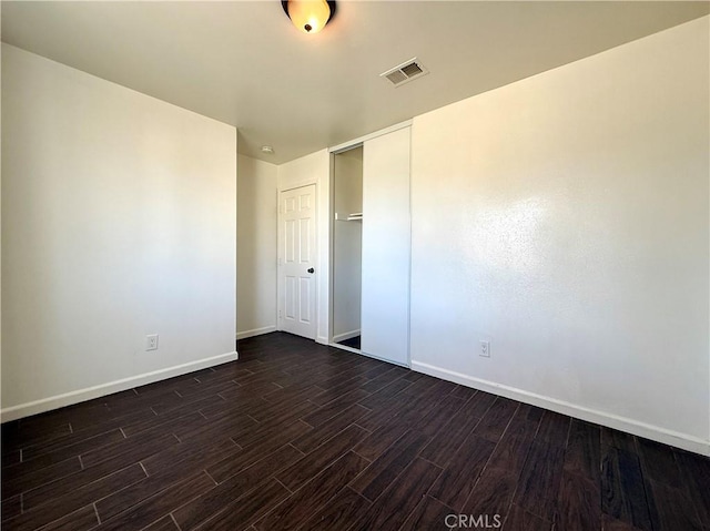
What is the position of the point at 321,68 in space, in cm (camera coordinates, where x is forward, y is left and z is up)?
(208, 25, 145)

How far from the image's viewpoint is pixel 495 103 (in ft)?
7.65

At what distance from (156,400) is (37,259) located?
4.35 ft

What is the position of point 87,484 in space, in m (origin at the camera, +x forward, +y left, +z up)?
(1.42, 1.34, -1.10)

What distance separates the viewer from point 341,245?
3.85 metres

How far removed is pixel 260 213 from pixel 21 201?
2434 millimetres

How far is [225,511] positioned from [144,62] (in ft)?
9.31

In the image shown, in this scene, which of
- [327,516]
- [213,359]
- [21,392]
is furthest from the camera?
[213,359]

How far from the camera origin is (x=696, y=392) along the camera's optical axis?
5.47 feet

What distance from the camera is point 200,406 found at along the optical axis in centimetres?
217

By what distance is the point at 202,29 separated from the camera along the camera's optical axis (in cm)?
174

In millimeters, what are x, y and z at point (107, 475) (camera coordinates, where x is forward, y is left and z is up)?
(1484, 1296, -1096)

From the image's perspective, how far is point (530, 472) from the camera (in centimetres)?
152

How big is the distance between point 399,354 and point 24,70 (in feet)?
12.2

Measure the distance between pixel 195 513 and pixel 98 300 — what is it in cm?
187

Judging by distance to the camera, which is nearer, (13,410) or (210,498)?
(210,498)

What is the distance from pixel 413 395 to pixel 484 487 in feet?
3.17

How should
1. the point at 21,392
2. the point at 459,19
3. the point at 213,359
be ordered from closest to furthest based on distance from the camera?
the point at 459,19, the point at 21,392, the point at 213,359

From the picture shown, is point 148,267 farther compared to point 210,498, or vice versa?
point 148,267

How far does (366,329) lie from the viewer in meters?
3.28

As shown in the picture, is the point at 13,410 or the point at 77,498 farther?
the point at 13,410

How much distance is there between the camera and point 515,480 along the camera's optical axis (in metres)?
1.47

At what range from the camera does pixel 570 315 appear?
204 cm
